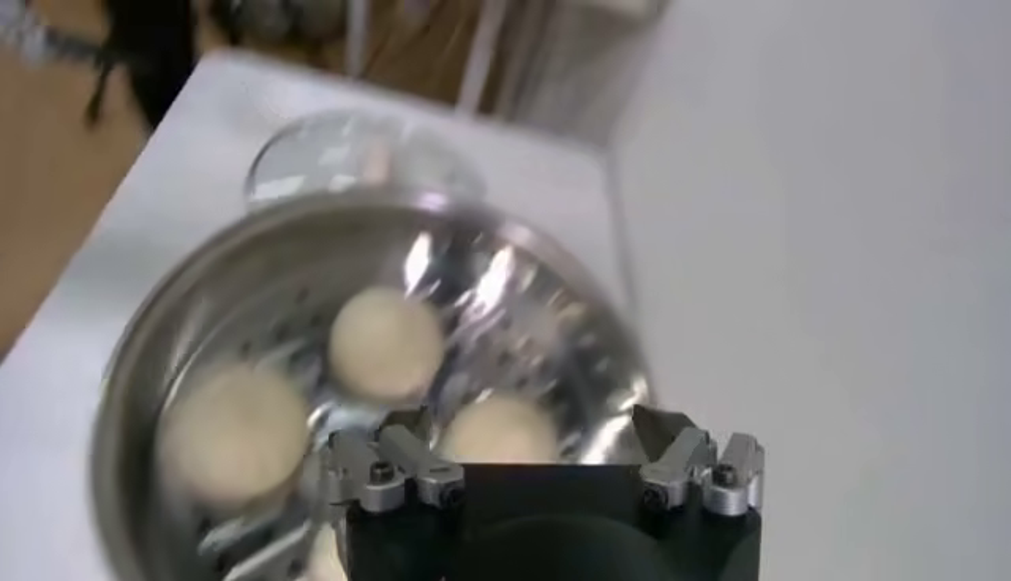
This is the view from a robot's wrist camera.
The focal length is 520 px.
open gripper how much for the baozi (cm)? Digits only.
7.6
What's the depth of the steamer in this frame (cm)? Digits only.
27.3
